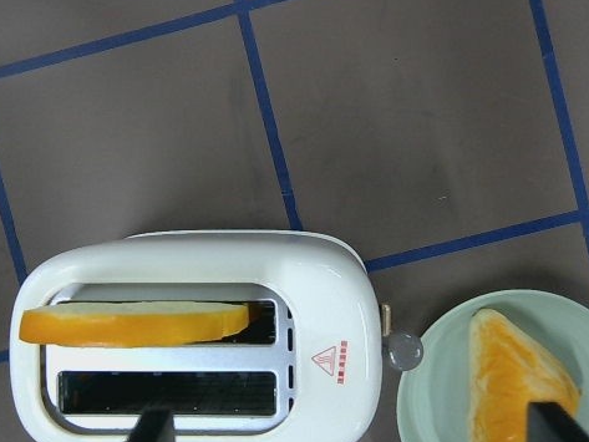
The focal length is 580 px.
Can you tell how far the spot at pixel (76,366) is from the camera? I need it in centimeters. 35 cm from the camera.
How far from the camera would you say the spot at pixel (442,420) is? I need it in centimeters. About 50 cm from the camera.
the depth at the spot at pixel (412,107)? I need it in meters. It's roughly 0.48 m from the lens.
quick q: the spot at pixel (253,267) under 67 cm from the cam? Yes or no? yes
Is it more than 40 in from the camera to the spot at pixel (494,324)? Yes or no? no
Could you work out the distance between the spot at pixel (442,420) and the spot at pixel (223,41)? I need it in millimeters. Roughly 377 mm.
